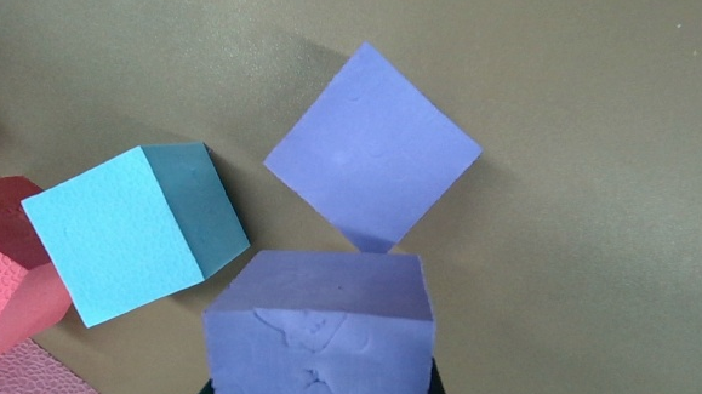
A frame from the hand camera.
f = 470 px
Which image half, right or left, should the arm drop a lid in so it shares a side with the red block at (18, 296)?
Left.
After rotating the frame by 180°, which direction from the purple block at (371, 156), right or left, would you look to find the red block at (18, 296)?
Right.
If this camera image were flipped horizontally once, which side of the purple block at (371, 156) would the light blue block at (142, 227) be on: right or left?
Right.
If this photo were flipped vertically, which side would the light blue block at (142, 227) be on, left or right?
Left.
